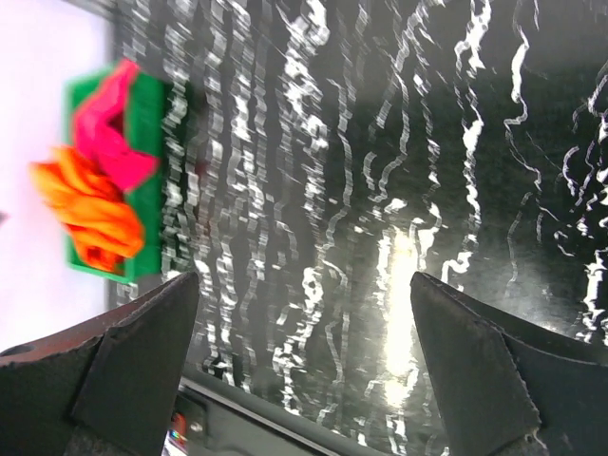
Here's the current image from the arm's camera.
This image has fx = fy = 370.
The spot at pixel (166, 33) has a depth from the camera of 63.9 cm.
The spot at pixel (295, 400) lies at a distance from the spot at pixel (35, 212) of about 62.8 cm.
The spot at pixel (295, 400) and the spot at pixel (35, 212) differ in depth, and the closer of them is the spot at pixel (295, 400).
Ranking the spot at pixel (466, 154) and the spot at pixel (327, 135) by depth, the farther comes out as the spot at pixel (327, 135).
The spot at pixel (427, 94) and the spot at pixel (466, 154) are 7.6 cm apart.
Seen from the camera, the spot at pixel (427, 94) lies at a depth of 38.3 cm.
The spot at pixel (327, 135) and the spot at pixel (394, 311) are 22.3 cm apart.
